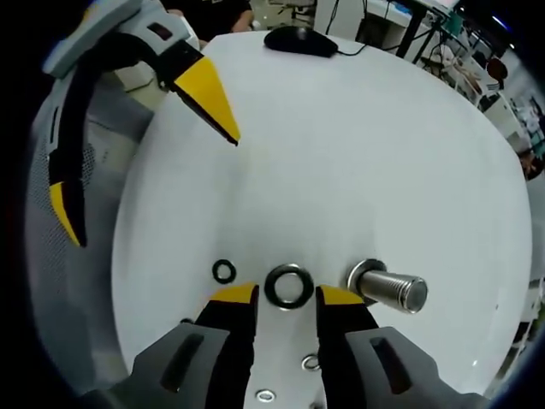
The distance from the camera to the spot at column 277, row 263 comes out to 13 centimeters.
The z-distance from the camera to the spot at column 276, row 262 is 13 centimeters.
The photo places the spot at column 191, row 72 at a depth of 6 centimeters.
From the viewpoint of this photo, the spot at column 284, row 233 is 13 centimeters away.
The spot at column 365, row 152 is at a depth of 15 centimeters.
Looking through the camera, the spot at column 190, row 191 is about 15 centimeters away.
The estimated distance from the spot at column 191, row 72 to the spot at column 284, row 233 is 12 centimeters.
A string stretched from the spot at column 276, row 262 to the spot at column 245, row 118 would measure 13 centimeters.
